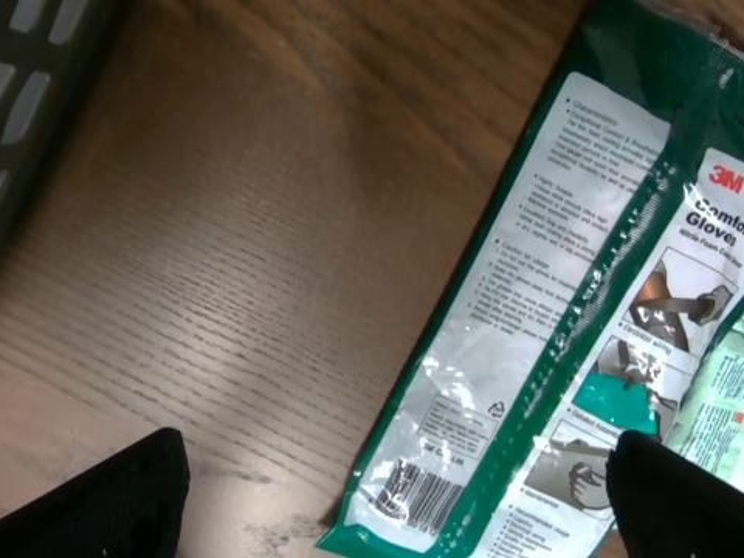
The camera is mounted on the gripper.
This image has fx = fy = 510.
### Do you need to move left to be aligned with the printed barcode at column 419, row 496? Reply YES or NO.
NO.

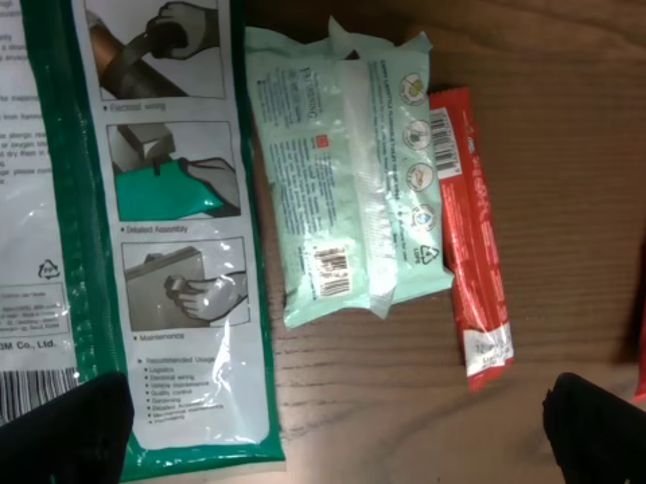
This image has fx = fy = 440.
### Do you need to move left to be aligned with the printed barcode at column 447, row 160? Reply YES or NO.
NO.

